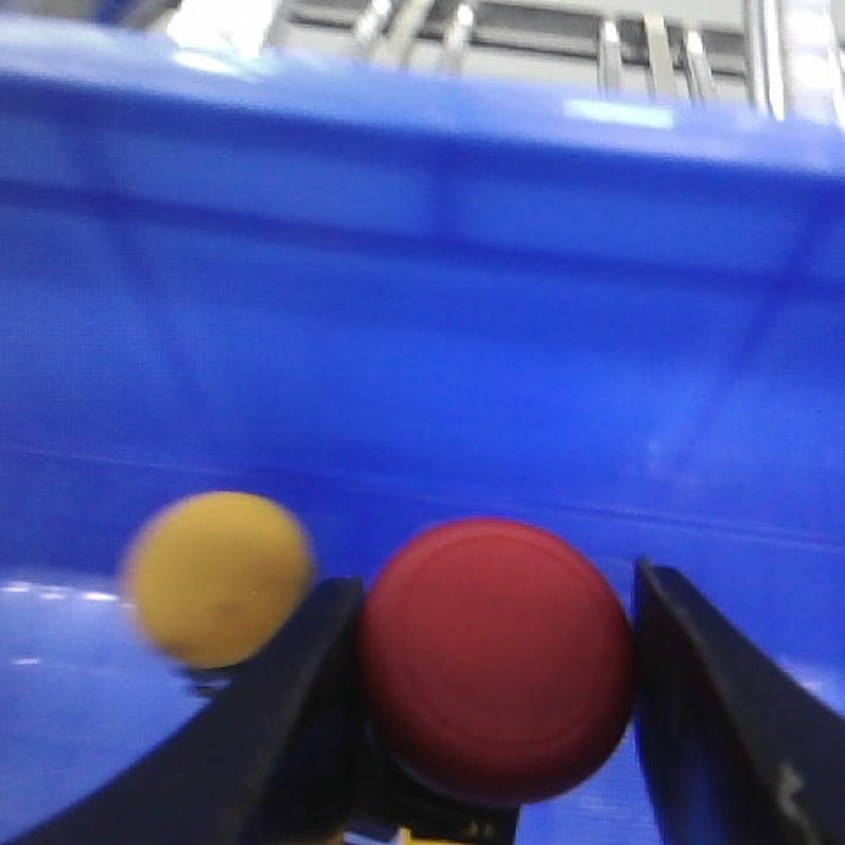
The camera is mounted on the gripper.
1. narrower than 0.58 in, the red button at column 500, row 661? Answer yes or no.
no
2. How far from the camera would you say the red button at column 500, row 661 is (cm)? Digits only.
10.2
